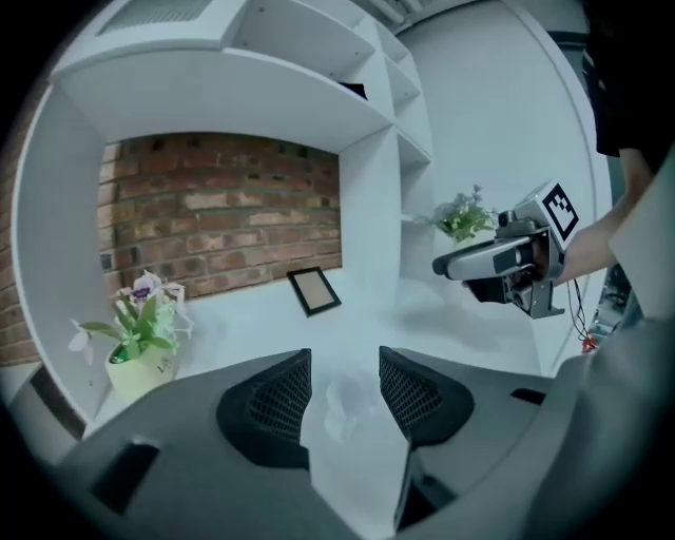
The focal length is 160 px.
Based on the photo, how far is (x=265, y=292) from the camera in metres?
0.421

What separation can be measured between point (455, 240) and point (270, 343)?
0.528 meters

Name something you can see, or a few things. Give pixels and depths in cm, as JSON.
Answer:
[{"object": "tape measure", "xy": [343, 406], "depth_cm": 16.7}, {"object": "white table", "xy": [444, 315], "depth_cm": 36.2}]

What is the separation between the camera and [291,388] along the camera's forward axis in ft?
0.228

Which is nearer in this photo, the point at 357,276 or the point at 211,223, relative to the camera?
the point at 211,223

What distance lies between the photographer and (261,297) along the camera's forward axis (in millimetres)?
412

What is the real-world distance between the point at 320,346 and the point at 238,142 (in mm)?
585

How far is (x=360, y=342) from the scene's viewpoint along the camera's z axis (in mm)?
300

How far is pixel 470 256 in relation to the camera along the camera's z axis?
136mm

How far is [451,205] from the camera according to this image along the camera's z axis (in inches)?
14.37

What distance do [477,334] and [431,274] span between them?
1.169 feet

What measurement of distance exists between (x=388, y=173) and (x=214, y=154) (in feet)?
1.581

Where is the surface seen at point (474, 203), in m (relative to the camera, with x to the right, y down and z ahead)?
(0.351, -0.180, 0.334)

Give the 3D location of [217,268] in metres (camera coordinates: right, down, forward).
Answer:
(-0.348, -0.006, 0.382)

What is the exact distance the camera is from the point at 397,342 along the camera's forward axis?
0.290 metres

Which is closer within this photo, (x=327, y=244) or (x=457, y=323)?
(x=457, y=323)

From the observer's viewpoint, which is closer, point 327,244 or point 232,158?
point 232,158

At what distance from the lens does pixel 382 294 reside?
0.461 m
